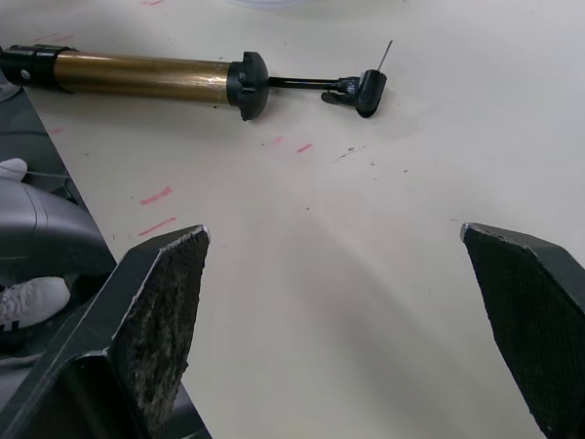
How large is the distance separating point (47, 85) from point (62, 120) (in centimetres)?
2.6

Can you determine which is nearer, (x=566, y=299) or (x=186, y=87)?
(x=566, y=299)

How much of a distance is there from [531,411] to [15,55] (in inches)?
13.45

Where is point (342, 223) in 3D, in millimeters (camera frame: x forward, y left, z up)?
(220, -29, -2)

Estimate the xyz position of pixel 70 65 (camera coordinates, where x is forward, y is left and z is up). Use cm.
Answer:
(25.8, 15.3, 10.6)

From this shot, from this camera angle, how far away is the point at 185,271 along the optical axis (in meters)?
0.085

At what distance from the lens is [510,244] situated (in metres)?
0.079

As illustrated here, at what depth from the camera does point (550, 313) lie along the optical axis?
0.221 ft

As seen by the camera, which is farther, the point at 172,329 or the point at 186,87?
the point at 186,87

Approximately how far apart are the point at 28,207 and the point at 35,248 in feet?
0.163

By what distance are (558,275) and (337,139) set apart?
0.200m

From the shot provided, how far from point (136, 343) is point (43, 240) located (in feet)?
1.572

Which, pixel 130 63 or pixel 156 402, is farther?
pixel 130 63

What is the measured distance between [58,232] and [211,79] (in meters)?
0.345

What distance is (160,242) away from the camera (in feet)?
0.259

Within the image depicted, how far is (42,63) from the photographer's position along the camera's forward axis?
260 mm

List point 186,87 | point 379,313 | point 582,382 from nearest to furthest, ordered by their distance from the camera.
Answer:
point 582,382
point 379,313
point 186,87

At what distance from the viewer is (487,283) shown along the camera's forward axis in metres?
0.090

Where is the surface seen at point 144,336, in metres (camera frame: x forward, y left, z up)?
(0.064, 0.025, -0.020)

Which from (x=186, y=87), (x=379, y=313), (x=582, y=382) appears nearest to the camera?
(x=582, y=382)

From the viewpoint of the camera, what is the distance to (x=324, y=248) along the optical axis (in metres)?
0.210

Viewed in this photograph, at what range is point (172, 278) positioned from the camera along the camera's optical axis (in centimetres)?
7.7

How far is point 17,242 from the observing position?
429 millimetres
